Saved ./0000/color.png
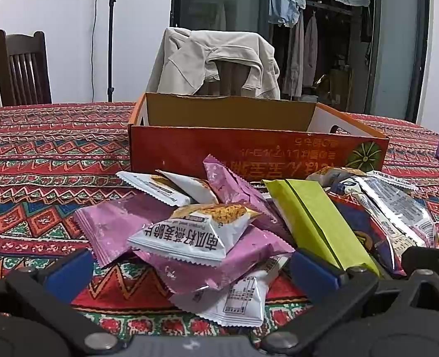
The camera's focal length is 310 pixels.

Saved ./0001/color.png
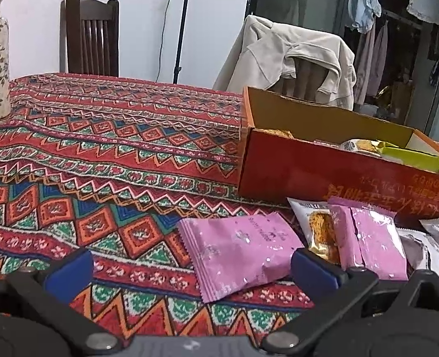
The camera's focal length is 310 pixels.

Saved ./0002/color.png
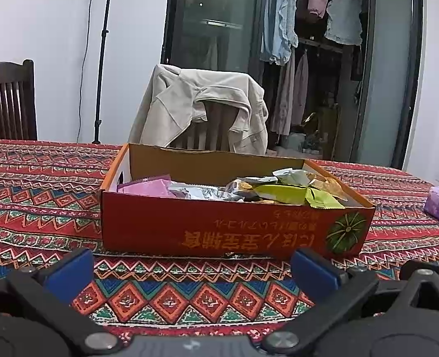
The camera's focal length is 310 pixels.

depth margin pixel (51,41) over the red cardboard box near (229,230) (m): 0.9
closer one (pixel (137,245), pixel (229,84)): pixel (137,245)
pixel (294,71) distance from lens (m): 3.3
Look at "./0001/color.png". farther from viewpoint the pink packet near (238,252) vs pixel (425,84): pixel (425,84)
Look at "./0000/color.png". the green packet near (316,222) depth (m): 0.2
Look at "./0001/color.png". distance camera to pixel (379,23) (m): 2.7
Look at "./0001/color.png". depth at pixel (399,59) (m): 3.2
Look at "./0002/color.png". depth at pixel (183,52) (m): 2.0
